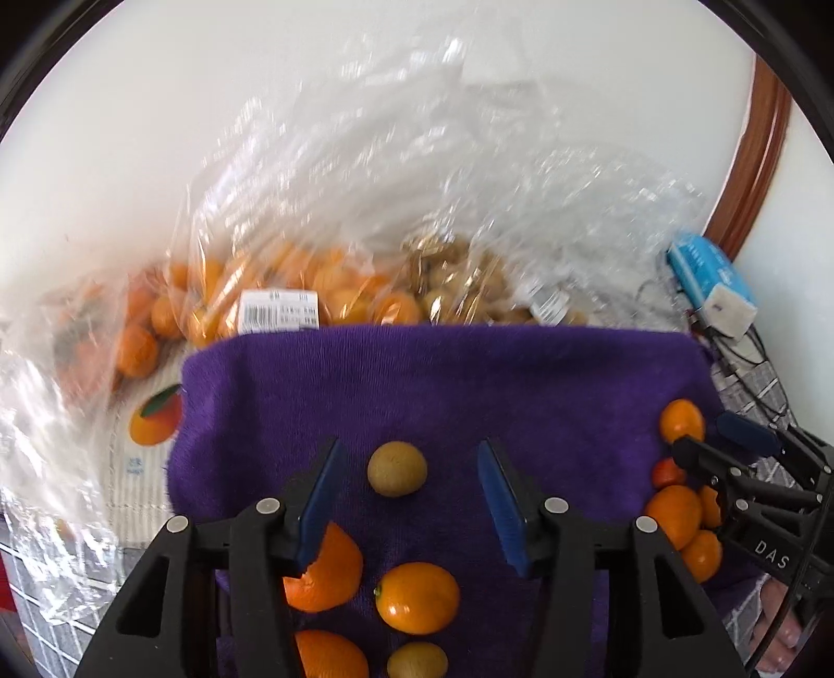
Prompt: Work out the camera-relative left/right, up/down and forward/back move that takes the small brown-green fruit at (397, 468) to the spot where the purple towel at (443, 381) is.
Response: right 0.024 metres, up 0.037 metres and forward 0.038 metres

Prompt: I need to know whether the small brown-green fruit at (397, 468) is too wide for fingers that open to 0.01 metres. Is it? True or false?
Response: true

